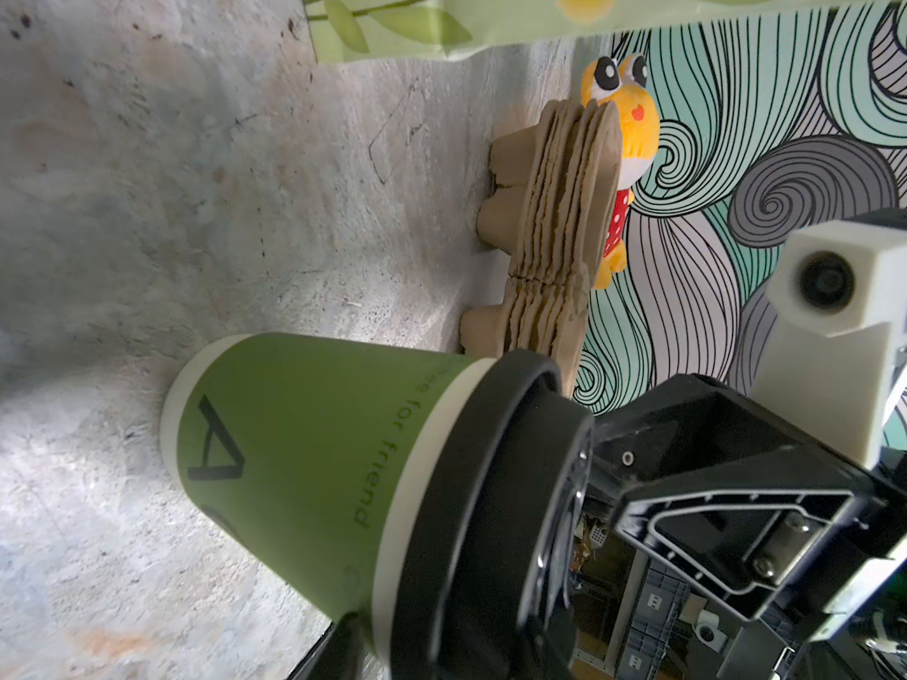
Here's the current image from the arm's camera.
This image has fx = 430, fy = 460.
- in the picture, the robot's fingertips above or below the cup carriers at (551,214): below
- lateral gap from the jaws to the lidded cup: left: 0.033 metres
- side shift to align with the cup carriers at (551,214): right: 0.076 metres
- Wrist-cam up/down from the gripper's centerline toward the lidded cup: up
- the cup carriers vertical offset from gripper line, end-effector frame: up: 0.060 metres
